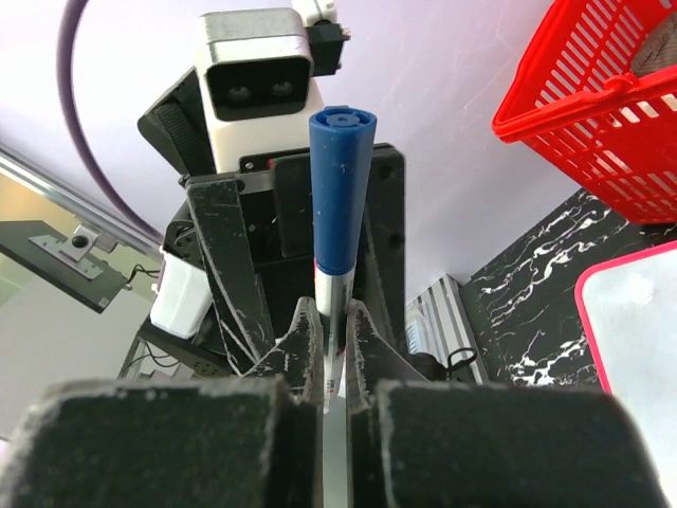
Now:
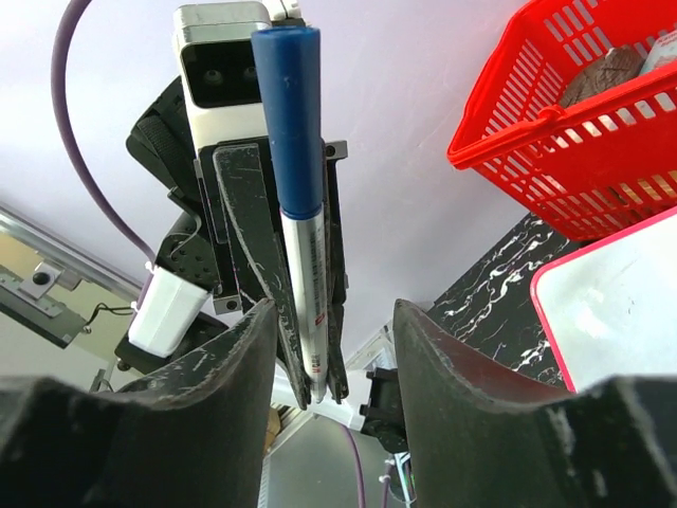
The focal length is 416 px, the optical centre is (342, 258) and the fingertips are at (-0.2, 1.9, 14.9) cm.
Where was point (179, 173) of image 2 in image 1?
[193, 162]
